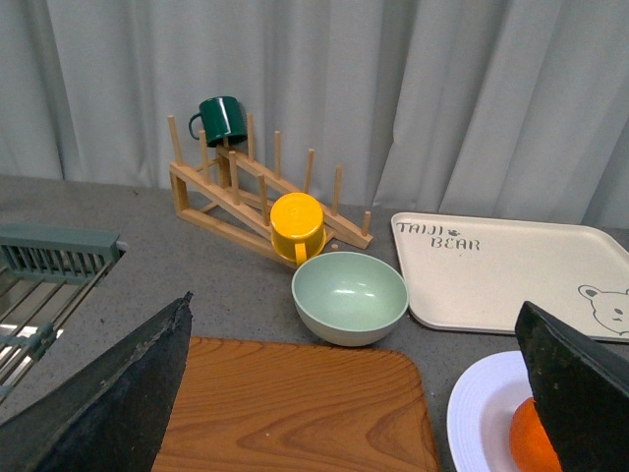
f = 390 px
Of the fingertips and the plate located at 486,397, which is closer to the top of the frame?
the fingertips
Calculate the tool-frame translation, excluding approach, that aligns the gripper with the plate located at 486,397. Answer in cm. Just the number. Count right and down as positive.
16.0, 25.9
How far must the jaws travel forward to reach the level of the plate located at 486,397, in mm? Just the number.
178
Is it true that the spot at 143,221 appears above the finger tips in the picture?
yes
